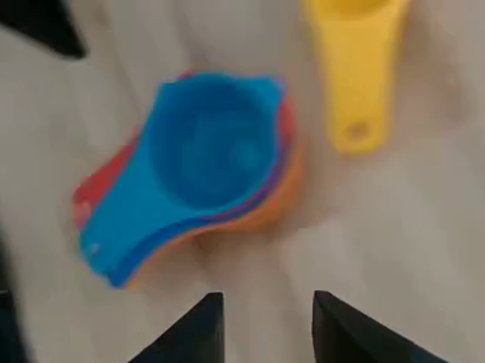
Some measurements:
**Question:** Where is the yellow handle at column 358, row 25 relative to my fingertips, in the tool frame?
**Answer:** 0.058 m right, 0.084 m up, 0.158 m forward.

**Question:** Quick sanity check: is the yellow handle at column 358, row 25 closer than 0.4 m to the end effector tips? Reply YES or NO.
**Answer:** YES.

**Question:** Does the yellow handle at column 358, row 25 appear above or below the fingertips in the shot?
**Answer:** Above.

